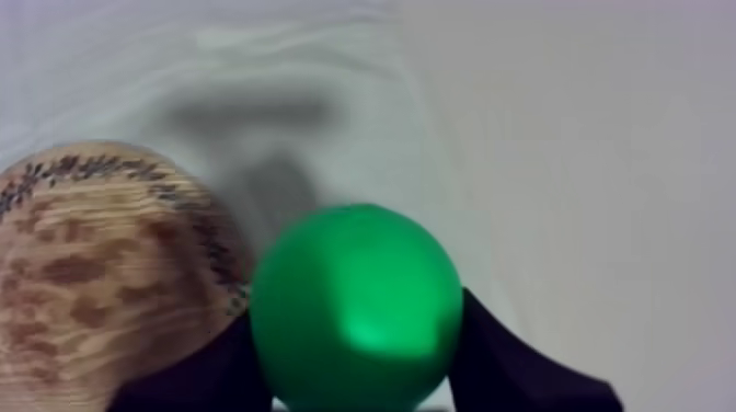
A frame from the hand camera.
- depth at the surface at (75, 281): 28 cm.
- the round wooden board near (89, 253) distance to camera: 29 cm.
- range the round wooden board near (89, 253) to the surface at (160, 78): 16 cm.
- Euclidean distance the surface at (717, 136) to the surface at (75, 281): 51 cm.
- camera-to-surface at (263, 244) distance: 35 cm.
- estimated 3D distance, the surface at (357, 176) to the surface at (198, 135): 15 cm.
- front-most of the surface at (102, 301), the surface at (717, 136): The surface at (717, 136).
